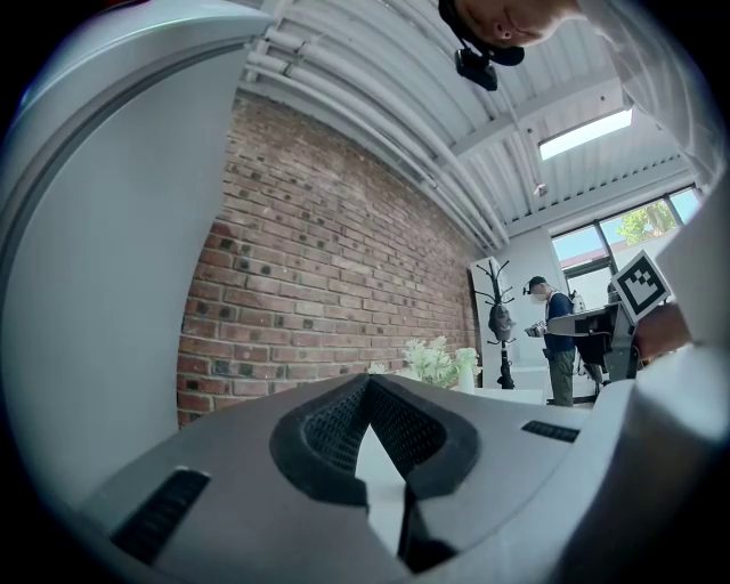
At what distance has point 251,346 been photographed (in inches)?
19.31

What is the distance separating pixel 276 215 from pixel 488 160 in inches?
88.94

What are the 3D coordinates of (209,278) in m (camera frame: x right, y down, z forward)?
(-0.509, -0.030, 0.448)

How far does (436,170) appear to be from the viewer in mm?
1318

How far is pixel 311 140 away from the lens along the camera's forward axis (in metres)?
0.85

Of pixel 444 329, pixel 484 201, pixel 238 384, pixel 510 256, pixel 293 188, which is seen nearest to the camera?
pixel 238 384

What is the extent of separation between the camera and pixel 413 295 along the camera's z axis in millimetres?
1064

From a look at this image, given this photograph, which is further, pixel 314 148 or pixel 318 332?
pixel 314 148

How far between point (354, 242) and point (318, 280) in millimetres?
294

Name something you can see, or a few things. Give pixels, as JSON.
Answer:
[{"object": "flowers", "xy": [434, 358]}]

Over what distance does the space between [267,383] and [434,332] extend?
3.357 feet

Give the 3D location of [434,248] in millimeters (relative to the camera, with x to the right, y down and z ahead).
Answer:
(594, -346, 1405)

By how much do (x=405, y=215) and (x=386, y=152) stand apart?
0.71m

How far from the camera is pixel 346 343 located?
0.71 metres

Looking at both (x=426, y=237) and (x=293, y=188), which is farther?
(x=426, y=237)

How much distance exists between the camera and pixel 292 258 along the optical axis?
0.65 meters

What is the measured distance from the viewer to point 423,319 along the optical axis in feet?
3.54

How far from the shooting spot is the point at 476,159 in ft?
4.78
